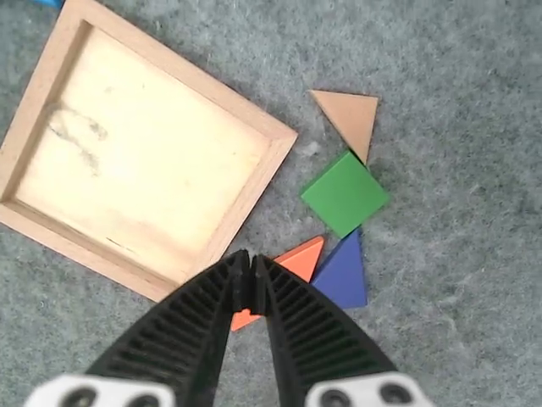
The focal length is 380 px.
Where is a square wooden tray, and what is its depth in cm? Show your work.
Location: (138, 163)
Edge pixels: (24, 96), (237, 231)
Span in pixels = sqrt((237 - 24)^2 + (231 - 96)^2) = 252 px
Real span ≈ 12.7 cm
Distance = focal length * real span / span in pixels = 380 * 12.7 / 252 = 19.2 cm
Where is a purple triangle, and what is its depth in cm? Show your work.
Location: (340, 279)
Edge pixels: (317, 273), (362, 267)
Span in pixels = sqrt((362 - 317)^2 + (273 - 267)^2) = 45 px
Real span ≈ 2.7 cm
Distance = focal length * real span / span in pixels = 380 * 2.7 / 45 = 22.8 cm
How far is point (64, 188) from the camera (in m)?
0.211
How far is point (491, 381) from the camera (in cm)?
26.3
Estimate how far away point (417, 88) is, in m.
0.208
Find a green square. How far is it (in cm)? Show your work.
Location: (345, 194)
Edge pixels: (320, 217), (369, 174)
Span in pixels = sqrt((369 - 320)^2 + (217 - 174)^2) = 65 px
Real span ≈ 3.6 cm
Distance = focal length * real span / span in pixels = 380 * 3.6 / 65 = 21.0 cm
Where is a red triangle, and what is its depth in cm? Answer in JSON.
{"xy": [300, 260], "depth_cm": 22.3}
